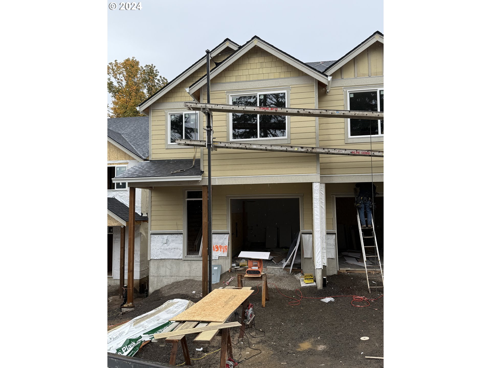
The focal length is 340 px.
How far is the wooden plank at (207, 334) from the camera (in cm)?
423.0
